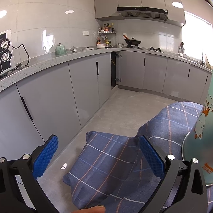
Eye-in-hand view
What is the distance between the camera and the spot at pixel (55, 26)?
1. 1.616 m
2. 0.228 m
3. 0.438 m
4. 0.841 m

4.

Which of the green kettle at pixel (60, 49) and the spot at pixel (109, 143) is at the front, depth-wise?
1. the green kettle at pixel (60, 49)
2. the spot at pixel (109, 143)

2.

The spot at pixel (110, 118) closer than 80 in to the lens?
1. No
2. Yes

2.

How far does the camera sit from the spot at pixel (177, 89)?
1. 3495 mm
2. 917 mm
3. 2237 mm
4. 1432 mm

4.

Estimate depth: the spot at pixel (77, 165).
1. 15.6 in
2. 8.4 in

1.

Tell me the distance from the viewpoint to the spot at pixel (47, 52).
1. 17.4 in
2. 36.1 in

2.

